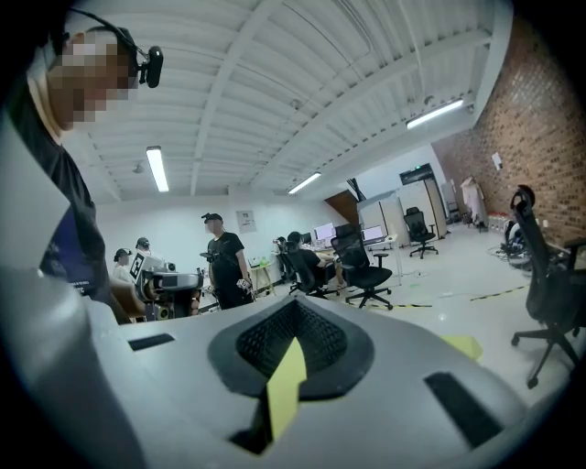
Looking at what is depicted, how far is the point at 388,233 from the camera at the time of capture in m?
3.908

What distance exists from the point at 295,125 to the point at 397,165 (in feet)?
23.263

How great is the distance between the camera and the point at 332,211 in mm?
6308

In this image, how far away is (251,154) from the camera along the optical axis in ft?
8.089

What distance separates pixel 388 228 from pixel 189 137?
5318 mm

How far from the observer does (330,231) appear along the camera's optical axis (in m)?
3.344

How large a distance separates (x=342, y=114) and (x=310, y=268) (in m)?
2.559

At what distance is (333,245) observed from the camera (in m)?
1.901

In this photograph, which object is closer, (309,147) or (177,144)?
(177,144)

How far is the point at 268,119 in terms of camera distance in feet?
5.677

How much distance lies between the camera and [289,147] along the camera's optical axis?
2366 millimetres

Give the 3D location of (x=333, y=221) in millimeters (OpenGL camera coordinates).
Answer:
(1792, 421, -6119)

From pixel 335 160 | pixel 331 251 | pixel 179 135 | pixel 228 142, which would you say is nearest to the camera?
pixel 179 135

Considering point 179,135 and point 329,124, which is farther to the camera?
point 329,124

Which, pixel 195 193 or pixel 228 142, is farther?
pixel 195 193

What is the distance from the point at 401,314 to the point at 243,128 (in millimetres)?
3258

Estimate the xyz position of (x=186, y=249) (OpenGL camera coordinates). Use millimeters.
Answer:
(-2346, -417, -2537)

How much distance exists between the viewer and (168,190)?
2500mm

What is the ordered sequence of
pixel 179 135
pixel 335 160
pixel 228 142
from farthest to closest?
pixel 335 160 → pixel 228 142 → pixel 179 135

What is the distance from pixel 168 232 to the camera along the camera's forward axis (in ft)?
7.742

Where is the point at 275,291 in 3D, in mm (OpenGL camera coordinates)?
(-485, -1551, -3297)

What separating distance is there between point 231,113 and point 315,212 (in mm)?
4471

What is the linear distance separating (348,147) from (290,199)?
8.357 ft
